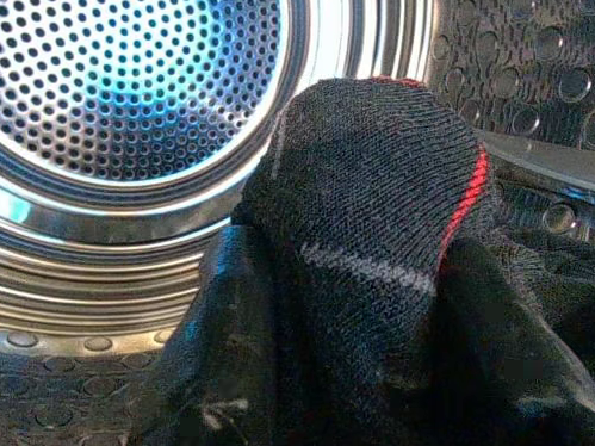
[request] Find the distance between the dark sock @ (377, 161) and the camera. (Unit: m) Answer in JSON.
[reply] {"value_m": 0.073}
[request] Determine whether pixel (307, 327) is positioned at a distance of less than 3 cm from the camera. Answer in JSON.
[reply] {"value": false}
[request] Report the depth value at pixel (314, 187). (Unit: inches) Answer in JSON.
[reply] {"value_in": 2.8}
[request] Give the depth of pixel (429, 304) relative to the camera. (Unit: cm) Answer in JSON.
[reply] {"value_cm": 6.9}
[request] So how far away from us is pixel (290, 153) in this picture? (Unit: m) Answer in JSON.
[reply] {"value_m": 0.081}
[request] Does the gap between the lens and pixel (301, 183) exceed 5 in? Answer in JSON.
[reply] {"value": false}
